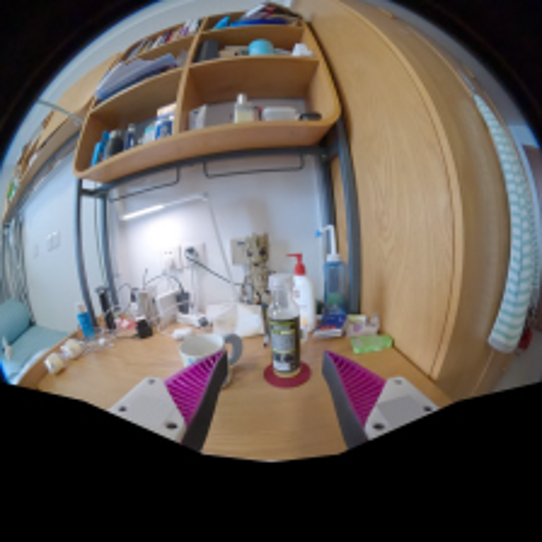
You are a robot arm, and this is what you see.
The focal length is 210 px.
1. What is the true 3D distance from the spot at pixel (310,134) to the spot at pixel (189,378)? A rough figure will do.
approximately 23 inches
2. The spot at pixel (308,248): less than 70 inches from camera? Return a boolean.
true
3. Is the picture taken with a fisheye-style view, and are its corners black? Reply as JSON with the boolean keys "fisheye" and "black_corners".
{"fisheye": true, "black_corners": true}
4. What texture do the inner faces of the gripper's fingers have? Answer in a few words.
Ridged, with raised lines
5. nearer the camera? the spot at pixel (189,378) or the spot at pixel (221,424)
the spot at pixel (189,378)
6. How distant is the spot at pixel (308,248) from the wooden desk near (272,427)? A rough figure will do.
approximately 24 inches
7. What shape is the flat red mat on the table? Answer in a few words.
Round, like a disc
